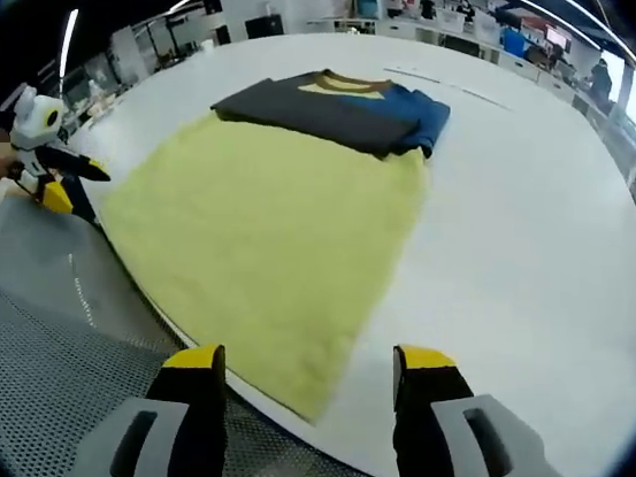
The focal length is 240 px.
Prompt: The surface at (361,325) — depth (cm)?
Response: 14.0

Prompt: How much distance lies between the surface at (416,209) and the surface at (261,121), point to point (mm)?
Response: 233

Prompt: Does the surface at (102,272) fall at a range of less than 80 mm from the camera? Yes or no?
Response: no

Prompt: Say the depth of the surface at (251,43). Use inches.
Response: 36.4

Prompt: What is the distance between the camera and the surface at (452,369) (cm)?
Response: 7.5

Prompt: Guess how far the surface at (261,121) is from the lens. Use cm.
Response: 29.6

